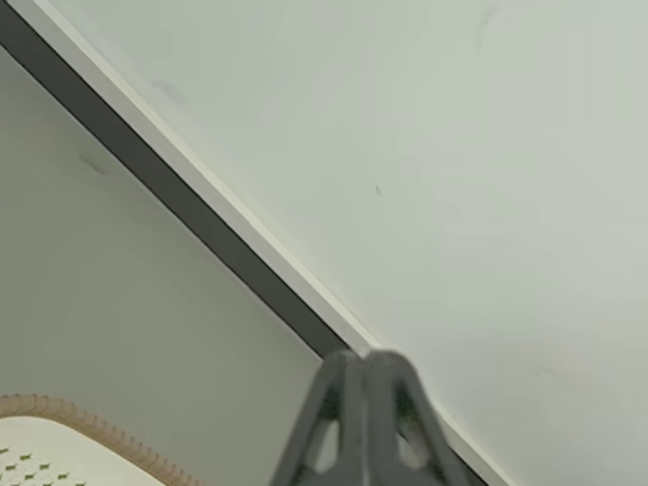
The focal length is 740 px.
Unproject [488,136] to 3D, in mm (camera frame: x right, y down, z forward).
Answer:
(150, -96, 681)

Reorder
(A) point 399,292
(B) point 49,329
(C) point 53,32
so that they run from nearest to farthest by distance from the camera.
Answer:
(B) point 49,329 → (C) point 53,32 → (A) point 399,292

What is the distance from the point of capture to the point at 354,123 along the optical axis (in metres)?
0.70

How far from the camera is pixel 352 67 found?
26.53 inches

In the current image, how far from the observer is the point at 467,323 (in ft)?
2.63

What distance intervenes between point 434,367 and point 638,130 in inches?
13.65

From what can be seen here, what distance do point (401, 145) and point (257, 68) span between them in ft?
0.49

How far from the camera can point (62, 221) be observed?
2.240 feet

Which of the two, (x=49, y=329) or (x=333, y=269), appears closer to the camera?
(x=49, y=329)

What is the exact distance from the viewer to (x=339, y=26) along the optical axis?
65.7 centimetres

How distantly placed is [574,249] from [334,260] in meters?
0.25

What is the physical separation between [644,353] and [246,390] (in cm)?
42.5

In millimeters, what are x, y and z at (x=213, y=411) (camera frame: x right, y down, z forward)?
(-106, 163, 705)

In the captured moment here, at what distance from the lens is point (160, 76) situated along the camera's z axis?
0.72 meters

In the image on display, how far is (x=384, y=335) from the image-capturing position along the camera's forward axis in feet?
2.74

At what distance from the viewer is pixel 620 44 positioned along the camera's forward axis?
0.62 metres

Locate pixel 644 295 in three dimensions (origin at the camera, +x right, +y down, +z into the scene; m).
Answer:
(0.324, 0.053, 0.735)

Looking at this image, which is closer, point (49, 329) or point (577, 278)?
point (49, 329)

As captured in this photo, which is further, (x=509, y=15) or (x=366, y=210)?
(x=366, y=210)

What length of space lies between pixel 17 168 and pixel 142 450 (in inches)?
13.75

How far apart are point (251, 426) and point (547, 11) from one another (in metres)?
0.47

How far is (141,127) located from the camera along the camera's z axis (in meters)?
0.74

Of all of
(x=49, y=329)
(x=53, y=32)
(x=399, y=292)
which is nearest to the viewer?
(x=49, y=329)
